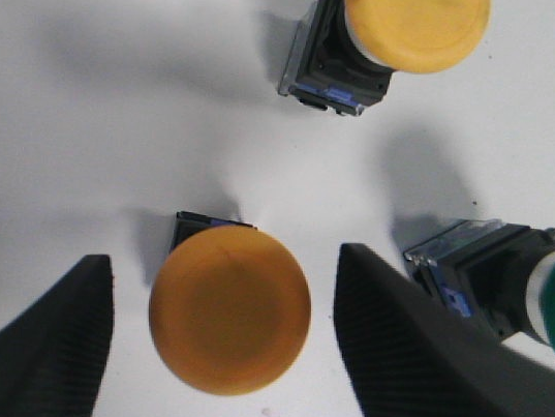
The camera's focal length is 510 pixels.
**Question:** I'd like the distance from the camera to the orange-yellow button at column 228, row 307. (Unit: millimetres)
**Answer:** 120 millimetres from the camera.

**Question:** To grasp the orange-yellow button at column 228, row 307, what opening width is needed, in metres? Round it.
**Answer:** Best guess: 0.04 metres.

